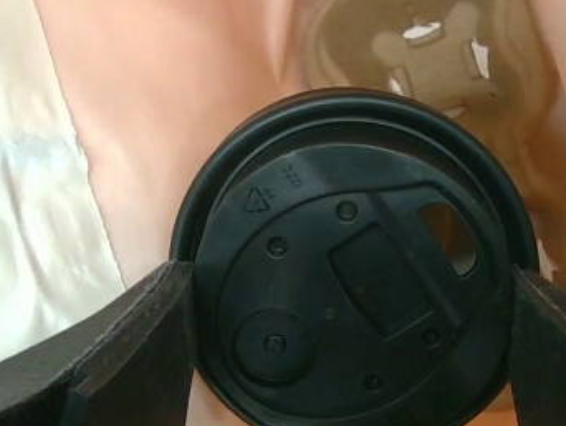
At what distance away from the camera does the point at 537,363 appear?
0.377 feet

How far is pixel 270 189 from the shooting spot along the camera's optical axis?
13.7 centimetres

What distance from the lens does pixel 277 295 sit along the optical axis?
0.460ft

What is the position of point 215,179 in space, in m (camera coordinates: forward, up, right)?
(0.145, 0.007, -0.014)

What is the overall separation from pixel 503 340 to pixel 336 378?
0.037 m

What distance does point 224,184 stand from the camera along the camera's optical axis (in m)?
0.145

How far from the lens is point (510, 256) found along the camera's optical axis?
0.454ft

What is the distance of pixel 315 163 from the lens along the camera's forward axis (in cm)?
13.5

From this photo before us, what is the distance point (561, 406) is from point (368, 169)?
0.059m

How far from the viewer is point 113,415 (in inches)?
3.82

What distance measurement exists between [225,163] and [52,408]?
74 millimetres

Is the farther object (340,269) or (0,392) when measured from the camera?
(340,269)

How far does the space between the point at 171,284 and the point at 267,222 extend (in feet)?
0.075

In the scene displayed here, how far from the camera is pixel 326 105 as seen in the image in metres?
0.141

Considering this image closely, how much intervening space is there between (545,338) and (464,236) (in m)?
0.031

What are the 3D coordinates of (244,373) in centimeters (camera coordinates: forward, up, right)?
(14.1, -3.4, -0.8)

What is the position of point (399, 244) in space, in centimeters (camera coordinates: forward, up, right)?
(13.5, -0.7, 2.5)

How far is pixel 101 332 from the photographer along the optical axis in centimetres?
10.5

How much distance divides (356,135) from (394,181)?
0.042 ft

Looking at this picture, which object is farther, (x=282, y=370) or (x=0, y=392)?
(x=282, y=370)
